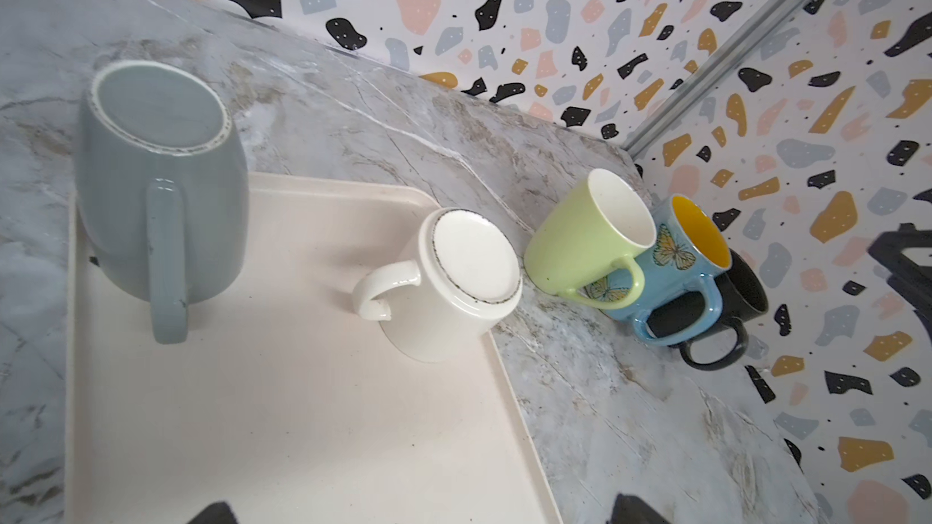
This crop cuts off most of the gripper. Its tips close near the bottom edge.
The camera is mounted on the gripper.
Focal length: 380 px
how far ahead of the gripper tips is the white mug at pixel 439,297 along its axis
14.6 cm.
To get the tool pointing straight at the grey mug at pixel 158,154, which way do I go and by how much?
Move the gripper 11.0 cm left and 7.0 cm up.
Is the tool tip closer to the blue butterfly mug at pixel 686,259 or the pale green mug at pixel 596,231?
The pale green mug — that one's closer.
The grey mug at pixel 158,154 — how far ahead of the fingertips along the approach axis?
About 10.2 cm, forward only.
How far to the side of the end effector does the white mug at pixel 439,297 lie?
Just about 0.7 cm right.
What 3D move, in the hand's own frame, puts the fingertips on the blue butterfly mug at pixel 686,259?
The fingertips will meet the blue butterfly mug at pixel 686,259 after a gripper-frame move of 24.0 cm right, 3.4 cm down and 26.7 cm forward.
